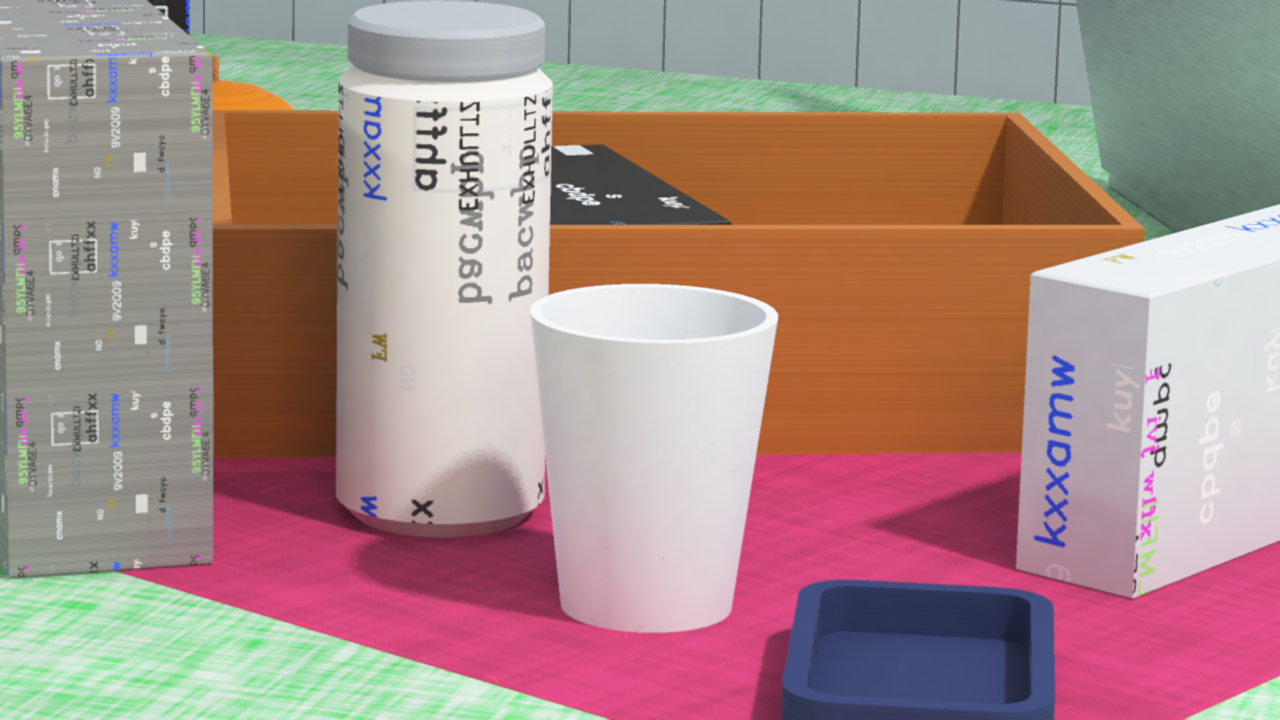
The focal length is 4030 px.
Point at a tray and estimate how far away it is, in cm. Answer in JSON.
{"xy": [919, 653], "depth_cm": 110.5}
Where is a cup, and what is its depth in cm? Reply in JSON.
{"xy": [650, 447], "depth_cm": 110.7}
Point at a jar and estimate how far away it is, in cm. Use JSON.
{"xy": [441, 266], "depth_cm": 118.4}
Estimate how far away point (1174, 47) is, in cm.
159.4
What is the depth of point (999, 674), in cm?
109.0
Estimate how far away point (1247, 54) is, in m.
1.504
